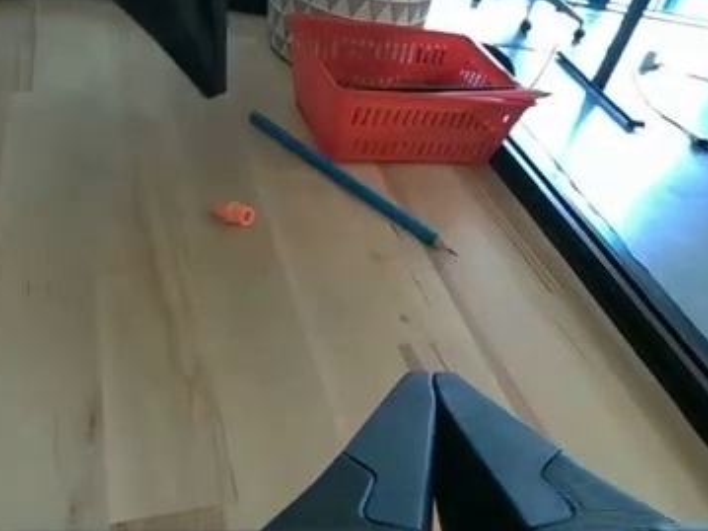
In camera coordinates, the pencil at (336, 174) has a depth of 411mm.
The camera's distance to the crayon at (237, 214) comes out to 359mm.
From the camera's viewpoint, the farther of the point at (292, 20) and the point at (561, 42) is the point at (561, 42).
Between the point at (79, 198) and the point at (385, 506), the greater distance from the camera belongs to the point at (79, 198).
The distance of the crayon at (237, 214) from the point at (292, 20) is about 165mm.
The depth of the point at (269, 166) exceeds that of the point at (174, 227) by 67mm.
